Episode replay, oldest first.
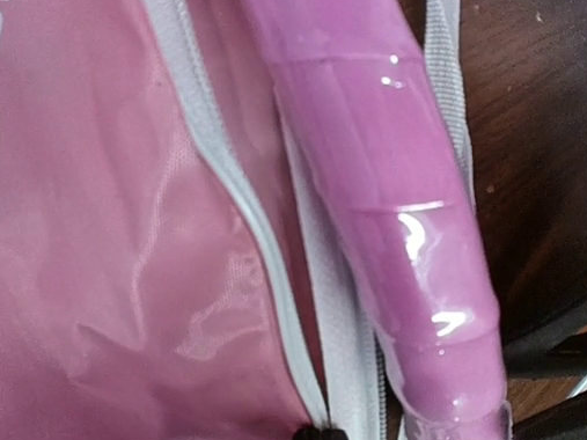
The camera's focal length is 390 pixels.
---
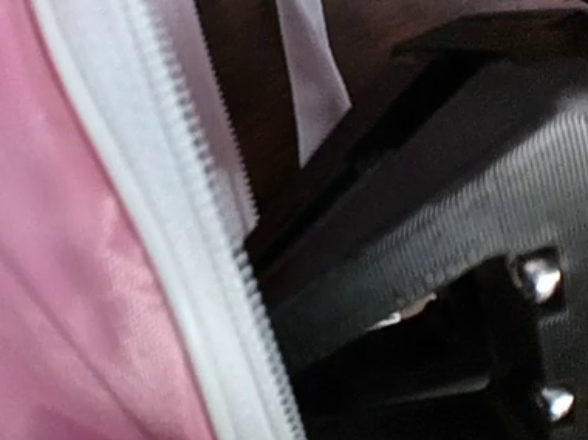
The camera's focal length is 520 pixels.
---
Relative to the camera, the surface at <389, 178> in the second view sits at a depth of 6.2 cm.
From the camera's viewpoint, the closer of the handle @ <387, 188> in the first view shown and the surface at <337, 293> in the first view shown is the handle @ <387, 188> in the first view shown.
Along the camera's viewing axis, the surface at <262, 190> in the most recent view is 13.0 cm out.
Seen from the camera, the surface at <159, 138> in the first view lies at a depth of 7.2 cm.
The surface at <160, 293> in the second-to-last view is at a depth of 7.6 cm.
